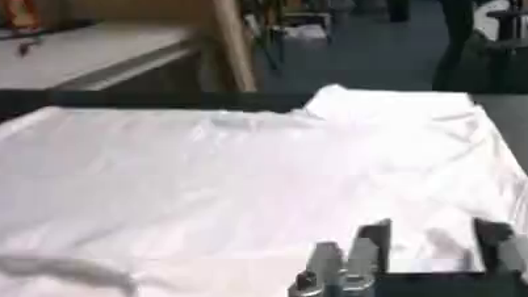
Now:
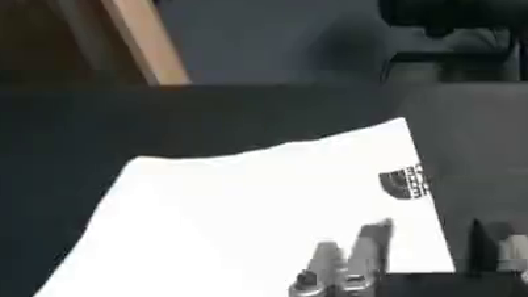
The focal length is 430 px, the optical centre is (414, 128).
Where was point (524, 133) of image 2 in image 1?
[517, 112]
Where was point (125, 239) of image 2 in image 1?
[295, 142]
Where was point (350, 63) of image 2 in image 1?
hidden
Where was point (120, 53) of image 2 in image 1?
hidden
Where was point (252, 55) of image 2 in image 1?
hidden
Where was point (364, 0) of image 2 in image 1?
hidden
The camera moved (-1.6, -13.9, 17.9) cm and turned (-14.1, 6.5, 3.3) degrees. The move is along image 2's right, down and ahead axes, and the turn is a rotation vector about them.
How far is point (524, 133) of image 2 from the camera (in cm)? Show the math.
Same point in image 1: (517, 112)
Lens distortion: small
Without the rotation = (517, 112) rotated by (14.1, -6.5, -3.3) degrees = (465, 0)
Shift in y = 0 - 133 = -133 px
Pixels from centre = 0 - 128 = -128 px
Depth = (focal length · move down - pixels from centre · move ahead) / shift = (430 · (-13.9) - (-128) · 17.9) / (-133) = (-5977 - (-2291.2)) / (-133) = -3685.8 / (-133) = 27.7 cm
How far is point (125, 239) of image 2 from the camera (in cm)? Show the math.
Same point in image 1: (295, 142)
Lens distortion: small
Without the rotation = (295, 142) rotated by (14.1, -6.5, -3.3) degrees = (235, 42)
Shift in y = 42 - 239 = -197 px
Pixels from centre = 42 - 128 = -86 px
Depth = (focal length · move down - pixels from centre · move ahead) / shift = (430 · (-13.9) - (-86) · 17.9) / (-197) = (-5977 - (-1539.4)) / (-197) = -4437.6 / (-197) = 22.5 cm
